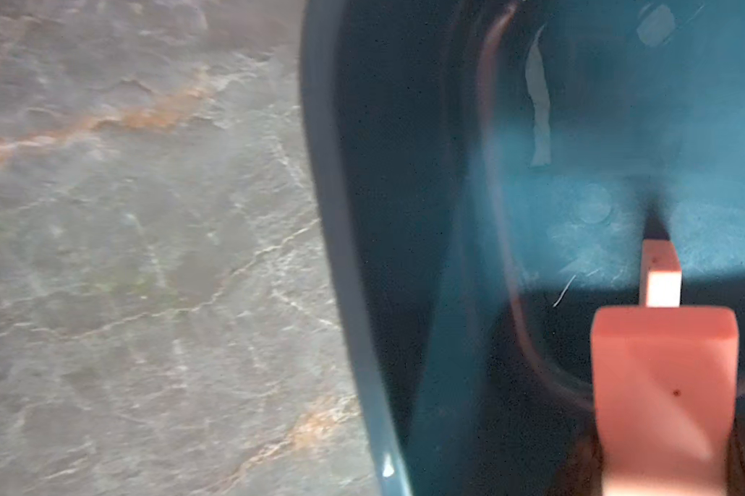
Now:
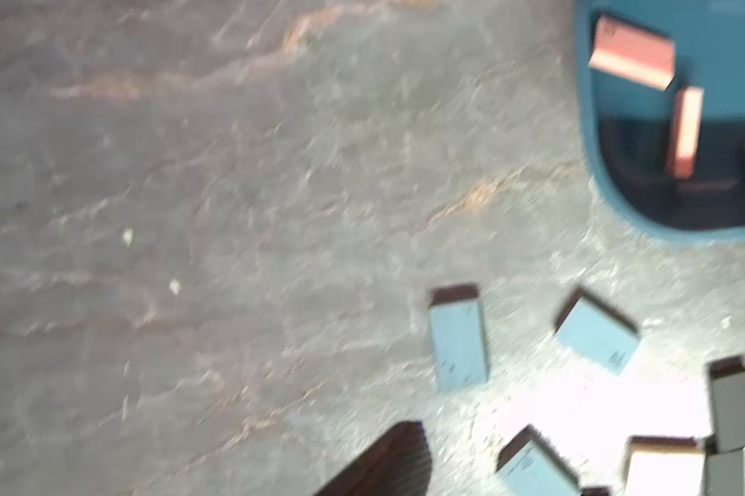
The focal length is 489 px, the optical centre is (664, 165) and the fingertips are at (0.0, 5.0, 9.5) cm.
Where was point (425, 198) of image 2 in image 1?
[226, 437]
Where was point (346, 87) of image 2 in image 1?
[54, 277]
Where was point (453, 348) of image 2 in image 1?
out of view
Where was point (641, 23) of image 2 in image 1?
[573, 115]
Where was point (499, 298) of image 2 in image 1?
out of view
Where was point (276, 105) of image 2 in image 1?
out of view
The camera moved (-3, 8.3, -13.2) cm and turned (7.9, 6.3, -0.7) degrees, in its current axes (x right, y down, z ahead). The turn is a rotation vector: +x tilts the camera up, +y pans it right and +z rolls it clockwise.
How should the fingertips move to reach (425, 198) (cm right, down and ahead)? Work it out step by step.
In image 1: (226, 437)
Lens distortion: small
Without the rotation = (226, 437) rotated by (-7.9, -6.3, 0.7) degrees = (59, 569)
Disparity in y = 569 - 198 = 371 px
Pixels from centre = 569 - 165 = 404 px
Depth = (focal length × move down - pixels from centre × move ahead) / disparity = (489 × 8.3 - 404 × (-13.2)) / 371 = (4058.7 - (-5332.8)) / 371 = 9391.5 / 371 = 25.3 cm
Right of the camera = (x - centre x) × depth / focal length = (425 - 664) × 25.3 / 489 = -12.4 cm
Down from the camera = (y - centre y) × depth / focal length = (198 - 165) × 25.3 / 489 = 1.7 cm
Offset = (right, down, depth) - fingertips = (-12.4, 1.7, 25.3) - (0.0, 5.0, 9.5) = (-12.4, -3.3, 15.8) cm
Between the fingers? no
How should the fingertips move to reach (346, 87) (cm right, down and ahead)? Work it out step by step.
In image 1: (54, 277)
Lens distortion: small
Without the rotation = (54, 277) rotated by (-7.9, -6.3, 0.7) degrees = (-144, 368)
Disparity in x = -144 - 346 = -490 px
Pixels from centre = -144 - 664 = -808 px
Depth = (focal length × move right - pixels from centre × move ahead) / disparity = (489 × (-3) - (-808) × (-13.2)) / (-490) = (-1467 - 10665.6) / (-490) = -12132.6 / (-490) = 24.8 cm
Right of the camera ≈ -16.1 cm
Down from the camera ≈ -3.8 cm
Offset = (right, down, depth) - fingertips = (-16.1, -3.8, 24.8) - (0.0, 5.0, 9.5) = (-16.1, -8.8, 15.3) cm
Between the fingers? no
